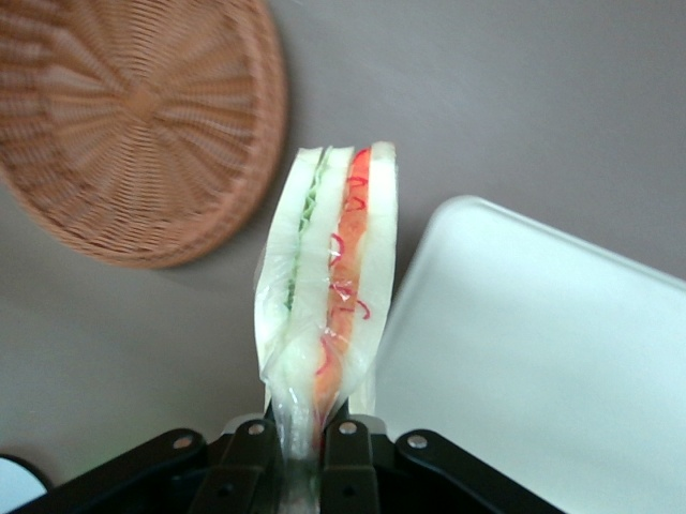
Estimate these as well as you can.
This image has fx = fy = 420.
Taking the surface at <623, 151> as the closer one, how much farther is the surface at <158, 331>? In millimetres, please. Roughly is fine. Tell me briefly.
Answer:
The depth of the surface at <158, 331> exceeds that of the surface at <623, 151> by 115 millimetres.
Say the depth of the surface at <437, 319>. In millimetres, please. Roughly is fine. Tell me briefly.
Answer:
Looking through the camera, the surface at <437, 319> is about 402 millimetres away.
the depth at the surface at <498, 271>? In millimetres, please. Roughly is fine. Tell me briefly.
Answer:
The surface at <498, 271> appears at a camera distance of 382 millimetres.
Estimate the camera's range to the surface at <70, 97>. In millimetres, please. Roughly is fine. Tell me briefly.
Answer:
Along the camera's viewing axis, the surface at <70, 97> is 397 millimetres out.
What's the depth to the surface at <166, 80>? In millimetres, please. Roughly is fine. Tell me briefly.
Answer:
The distance between the lens and the surface at <166, 80> is 375 millimetres.
